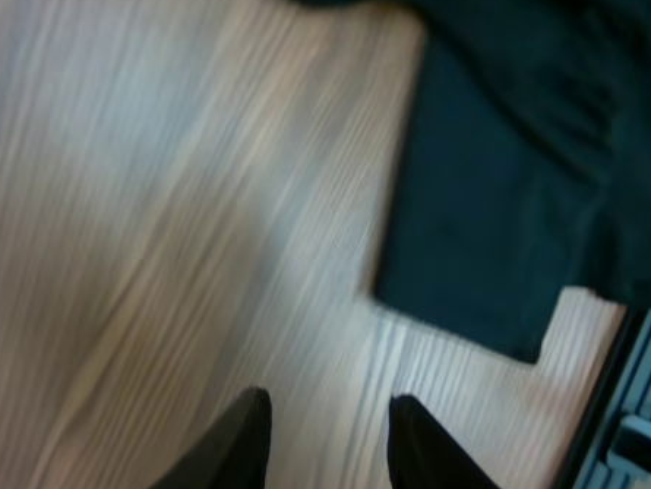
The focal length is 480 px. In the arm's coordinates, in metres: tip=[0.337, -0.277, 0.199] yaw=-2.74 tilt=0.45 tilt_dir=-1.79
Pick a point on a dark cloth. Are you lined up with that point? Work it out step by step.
Dark cloth: at (546, 196)
Going straight down, the gripper lands at: (238, 265)
Offset right in the image ≈ 0.223 m
Offset up in the image ≈ 0.046 m
Image right, in the arm's axes = (cos(yaw), sin(yaw)) = (cos(-2.74), sin(-2.74)) = (-0.920, -0.391)
Image up, in the arm's axes = (-sin(yaw), cos(yaw)) = (0.391, -0.920)
Move = offset right · image right + offset up · image up = 0.223 · (-0.920, -0.391) + 0.046 · (0.391, -0.920) = (-0.187, -0.130) m
New position = tip + move = (0.337, -0.277) + (-0.187, -0.130) = (0.150, -0.407) m
Distance to move = √((-0.187)² + (-0.130)²) = 0.228 m
Lined up (within 0.02 m)? 0.228 ≥ 0.02, so no
